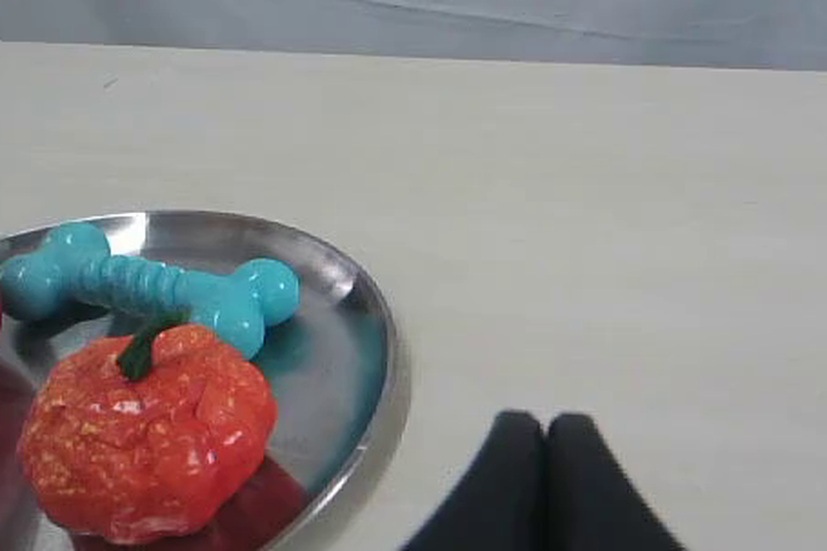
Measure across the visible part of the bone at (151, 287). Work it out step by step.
Physical span ≈ 13.9 cm
Endpoints: (0, 262), (295, 312)
Span in pixels = sqrt((295 - 0)^2 + (312 - 262)^2) = 299 px
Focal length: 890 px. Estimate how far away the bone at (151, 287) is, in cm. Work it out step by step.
Depth = focal length * physical span / span in pixels = 890 * 13.9 / 299 = 41.4 cm
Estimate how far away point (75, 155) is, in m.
0.57
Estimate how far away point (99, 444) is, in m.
0.30
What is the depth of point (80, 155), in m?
0.57
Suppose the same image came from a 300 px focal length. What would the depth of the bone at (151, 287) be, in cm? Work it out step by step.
Depth = focal length * physical span / span in pixels = 300 * 13.9 / 299 = 13.9 cm
